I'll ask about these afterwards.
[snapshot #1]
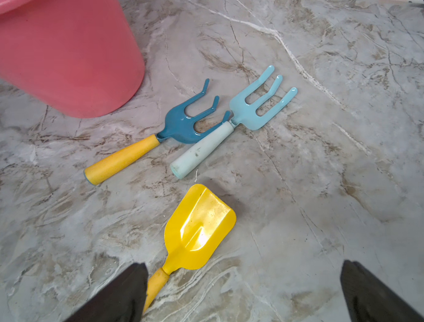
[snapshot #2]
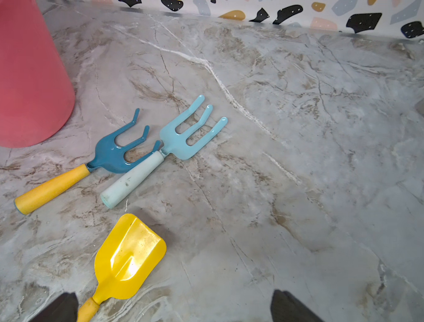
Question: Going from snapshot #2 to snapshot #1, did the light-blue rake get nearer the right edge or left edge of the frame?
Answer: Right edge

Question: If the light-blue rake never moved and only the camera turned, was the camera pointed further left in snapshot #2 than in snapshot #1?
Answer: No

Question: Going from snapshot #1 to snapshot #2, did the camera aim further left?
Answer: No

